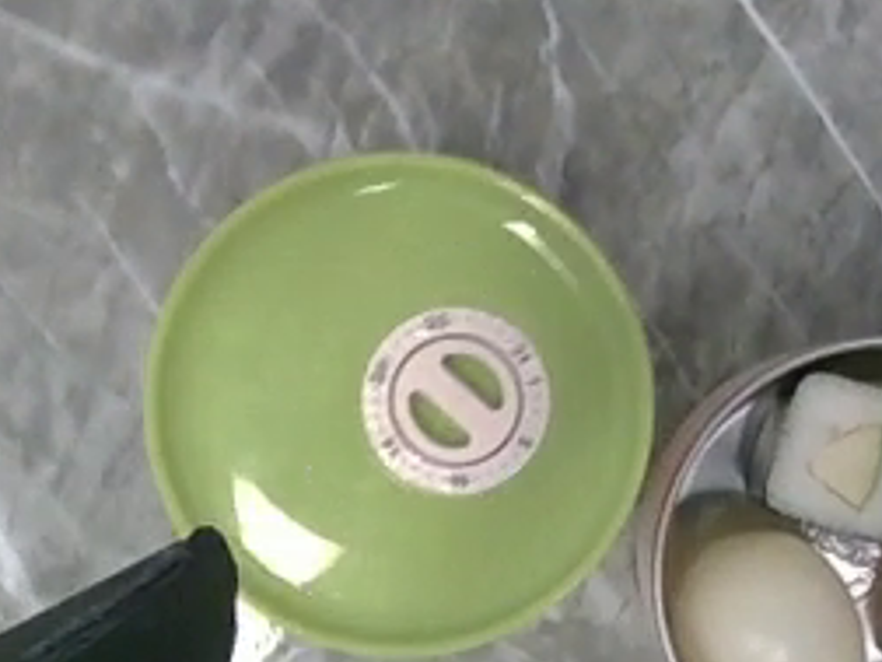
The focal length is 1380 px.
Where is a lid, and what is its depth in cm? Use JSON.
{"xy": [404, 390], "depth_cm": 31.6}
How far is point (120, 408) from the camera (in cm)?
37.5
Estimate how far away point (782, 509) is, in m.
0.362
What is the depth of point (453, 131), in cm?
38.2
